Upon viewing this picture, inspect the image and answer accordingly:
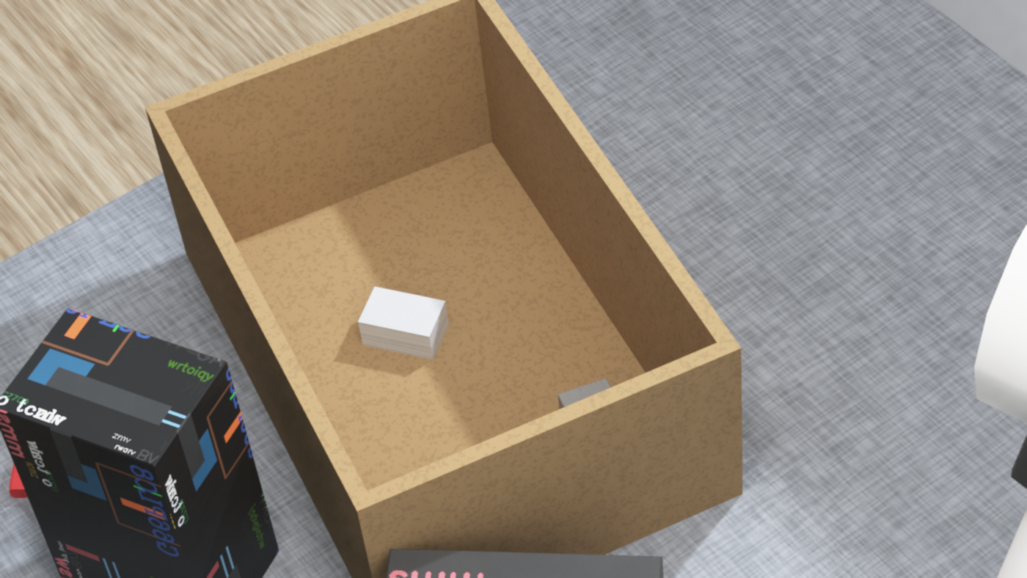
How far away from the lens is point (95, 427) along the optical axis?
106.3 centimetres

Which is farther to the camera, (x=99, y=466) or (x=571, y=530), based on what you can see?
(x=571, y=530)

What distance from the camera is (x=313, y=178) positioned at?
52.50 inches

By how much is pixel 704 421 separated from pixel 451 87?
0.292 meters

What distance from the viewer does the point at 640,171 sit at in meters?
1.357

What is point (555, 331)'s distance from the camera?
1280 mm

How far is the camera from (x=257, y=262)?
1.330 meters

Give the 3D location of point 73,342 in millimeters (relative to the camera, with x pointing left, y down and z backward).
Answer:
(207, 25, -1097)

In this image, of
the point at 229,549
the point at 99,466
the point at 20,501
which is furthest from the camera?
the point at 20,501

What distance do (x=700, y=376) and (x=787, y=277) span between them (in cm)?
19.8

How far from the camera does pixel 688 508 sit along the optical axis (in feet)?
3.903

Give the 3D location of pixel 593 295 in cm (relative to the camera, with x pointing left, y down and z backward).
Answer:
(-4.5, 0.3, -129.4)

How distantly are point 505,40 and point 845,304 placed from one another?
23.6cm

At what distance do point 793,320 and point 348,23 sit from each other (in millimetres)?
1207

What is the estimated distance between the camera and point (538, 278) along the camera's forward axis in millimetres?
1306

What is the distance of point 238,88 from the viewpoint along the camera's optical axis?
1261 millimetres

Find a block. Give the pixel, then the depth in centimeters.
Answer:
(403, 323), 126.6 centimeters

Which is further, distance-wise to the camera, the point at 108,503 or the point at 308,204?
the point at 308,204
